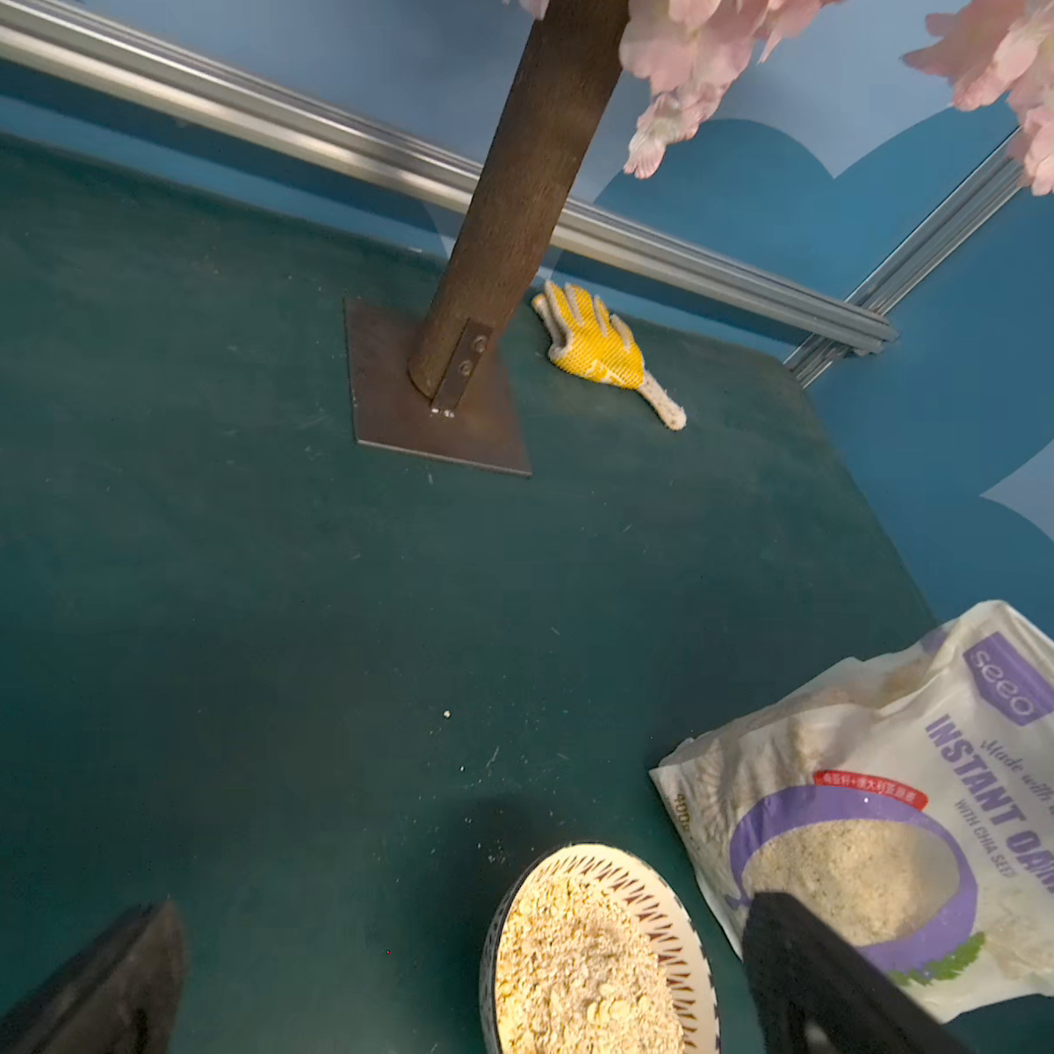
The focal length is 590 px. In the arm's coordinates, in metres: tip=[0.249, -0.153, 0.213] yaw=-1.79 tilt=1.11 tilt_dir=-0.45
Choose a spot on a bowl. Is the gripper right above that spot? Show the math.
Bowl: pixel (607, 865)
Spot straight below the gripper: (264, 961)
Offset right in the image ≈ 0.144 m
Offset up in the image ≈ 0.036 m
Image right, in the arm's axes = (cos(yaw), sin(yaw)) = (cos(-1.79), sin(-1.79)) = (-0.217, -0.976)
Image up, in the arm's axes = (-sin(yaw), cos(yaw)) = (0.976, -0.217)
Move = offset right × image right + offset up × image up = 0.144 × (-0.217, -0.976) + 0.036 × (0.976, -0.217) = (0.004, -0.148) m
Goal = tip + move = (0.249, -0.153) + (0.004, -0.148) = (0.253, -0.301) m
Distance to move = √(0.004² + (-0.148)²) = 0.148 m
Lined up (within 0.02 m)? 0.148 ≥ 0.02, so no
